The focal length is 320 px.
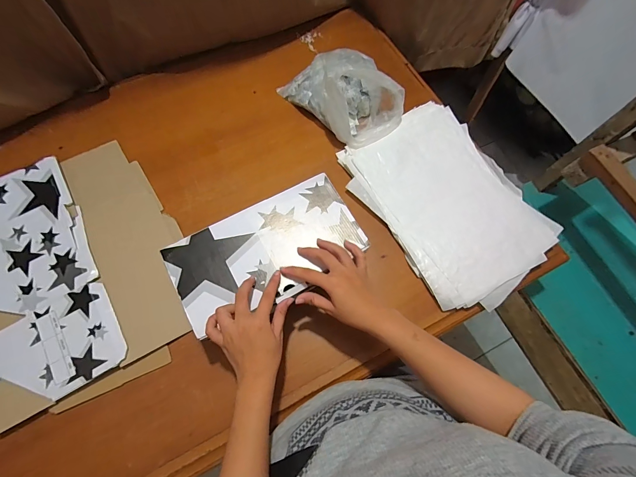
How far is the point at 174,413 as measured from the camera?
48.8 centimetres

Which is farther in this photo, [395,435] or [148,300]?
[148,300]

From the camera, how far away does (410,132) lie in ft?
2.154

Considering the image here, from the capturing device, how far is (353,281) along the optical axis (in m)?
0.435

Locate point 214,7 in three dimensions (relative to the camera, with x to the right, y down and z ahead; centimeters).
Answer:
(-21.5, -47.9, 65.9)

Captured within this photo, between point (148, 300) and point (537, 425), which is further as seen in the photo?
point (148, 300)

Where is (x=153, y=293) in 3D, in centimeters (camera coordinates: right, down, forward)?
(-28.3, 9.4, 54.5)

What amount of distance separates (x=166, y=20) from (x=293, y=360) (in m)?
0.712

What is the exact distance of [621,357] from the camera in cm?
74.1

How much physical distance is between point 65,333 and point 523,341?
125.9 centimetres

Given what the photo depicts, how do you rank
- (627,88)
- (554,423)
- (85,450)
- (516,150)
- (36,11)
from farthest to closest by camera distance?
1. (516,150)
2. (627,88)
3. (36,11)
4. (85,450)
5. (554,423)

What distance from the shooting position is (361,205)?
612mm

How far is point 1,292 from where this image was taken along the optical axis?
523 millimetres

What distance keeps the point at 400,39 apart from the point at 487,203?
0.501 m

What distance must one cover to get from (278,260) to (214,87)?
19.45 inches

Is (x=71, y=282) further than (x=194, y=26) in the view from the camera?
No

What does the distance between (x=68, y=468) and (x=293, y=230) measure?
47.6cm

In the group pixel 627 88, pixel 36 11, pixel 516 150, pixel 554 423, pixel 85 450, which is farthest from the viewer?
pixel 516 150

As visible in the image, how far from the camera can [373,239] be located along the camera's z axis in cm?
59.3

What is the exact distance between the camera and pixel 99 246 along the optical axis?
1.820 feet

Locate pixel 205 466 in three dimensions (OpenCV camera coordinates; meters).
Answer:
(-0.168, 0.341, 0.474)

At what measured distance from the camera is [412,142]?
654mm

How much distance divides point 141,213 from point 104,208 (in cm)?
6.6
